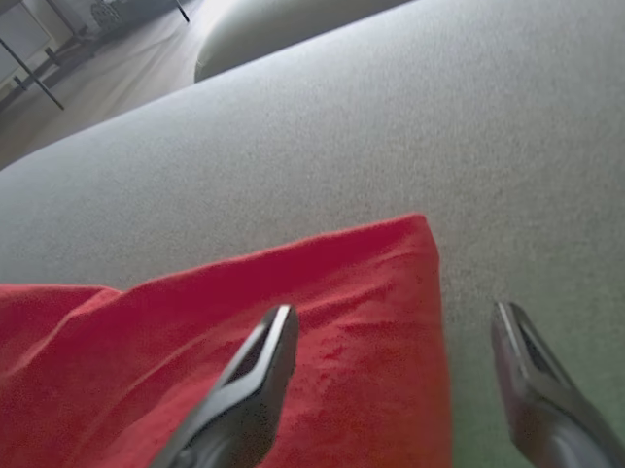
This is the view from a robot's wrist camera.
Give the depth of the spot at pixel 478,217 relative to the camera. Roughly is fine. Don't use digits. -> Eighteen centimetres
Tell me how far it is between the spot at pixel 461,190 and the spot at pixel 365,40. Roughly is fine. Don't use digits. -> Nineteen centimetres
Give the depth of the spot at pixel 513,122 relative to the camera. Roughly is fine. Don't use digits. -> Twenty centimetres
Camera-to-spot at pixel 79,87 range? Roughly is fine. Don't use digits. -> Two hundred thirty-three centimetres
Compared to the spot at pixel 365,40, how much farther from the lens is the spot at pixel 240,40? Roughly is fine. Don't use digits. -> Thirty centimetres
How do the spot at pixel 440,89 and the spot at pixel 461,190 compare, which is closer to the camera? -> The spot at pixel 461,190
